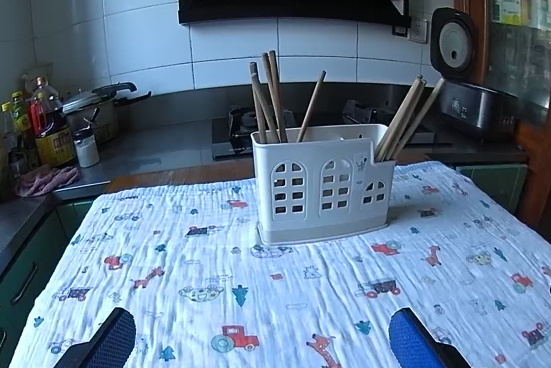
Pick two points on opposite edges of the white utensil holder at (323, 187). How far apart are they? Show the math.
True size ≈ 15.5 cm
Opposite edges: (321, 126), (329, 238)
Apparent size = √((329 - 321)² + (238 - 126)²) = 112 px
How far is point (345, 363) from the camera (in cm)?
26.4
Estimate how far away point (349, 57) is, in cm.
112.2
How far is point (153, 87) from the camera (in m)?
1.08
